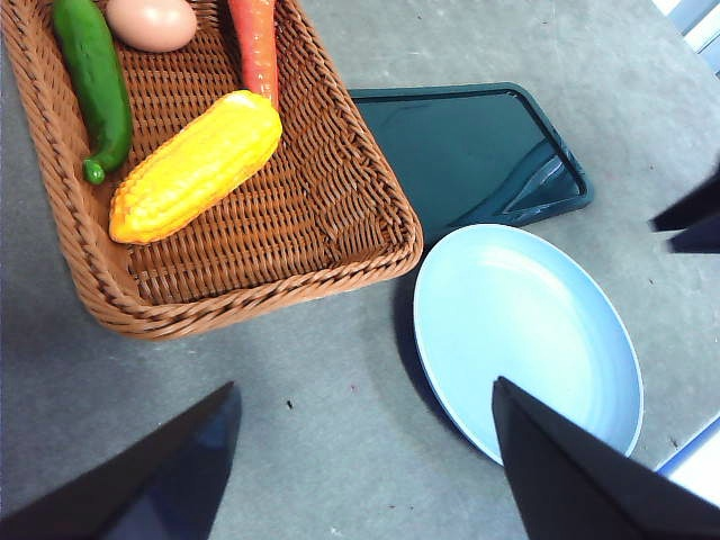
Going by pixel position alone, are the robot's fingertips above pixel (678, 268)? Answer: No.
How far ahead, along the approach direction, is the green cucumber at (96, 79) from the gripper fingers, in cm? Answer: 23.3 cm.
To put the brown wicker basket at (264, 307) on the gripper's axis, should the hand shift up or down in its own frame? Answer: Down.
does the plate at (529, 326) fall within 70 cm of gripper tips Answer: Yes.
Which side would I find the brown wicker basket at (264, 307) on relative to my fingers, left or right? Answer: Left.
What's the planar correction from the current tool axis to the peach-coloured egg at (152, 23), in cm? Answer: Left 15.0 cm, up 10.7 cm.
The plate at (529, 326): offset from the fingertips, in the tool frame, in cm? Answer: Right 13.0 cm, down 11.8 cm, forward 27.0 cm.
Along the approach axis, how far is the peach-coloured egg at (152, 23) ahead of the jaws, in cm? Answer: 28.6 cm.
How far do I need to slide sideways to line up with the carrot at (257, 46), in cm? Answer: Left 8.2 cm.
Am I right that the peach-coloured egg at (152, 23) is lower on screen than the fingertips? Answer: No.
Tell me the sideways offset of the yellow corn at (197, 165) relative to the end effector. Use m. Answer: Left 0.100 m.
